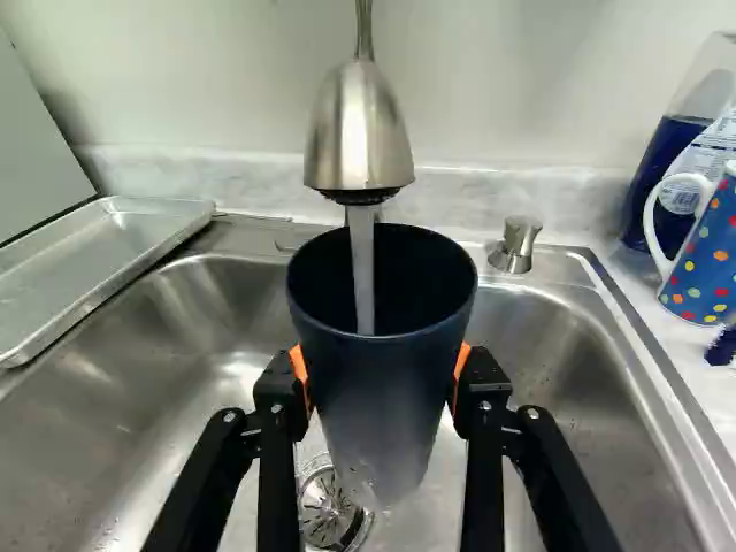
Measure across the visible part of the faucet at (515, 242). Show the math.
Actual span ≈ 7.1 cm
Edges: (506, 271), (525, 215)
Apparent span = √((525 - 506)² + (271 - 215)²) = 59 px
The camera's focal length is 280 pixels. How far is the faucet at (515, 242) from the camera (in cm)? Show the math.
Depth = focal length × actual span / apparent span = 280 × 7.1 / 59 = 33.7 cm
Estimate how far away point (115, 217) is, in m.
0.459
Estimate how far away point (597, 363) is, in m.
0.263
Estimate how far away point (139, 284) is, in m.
0.332
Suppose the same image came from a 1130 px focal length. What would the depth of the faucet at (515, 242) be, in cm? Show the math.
Depth = focal length × actual span / apparent span = 1130 × 7.1 / 59 = 136.0 cm
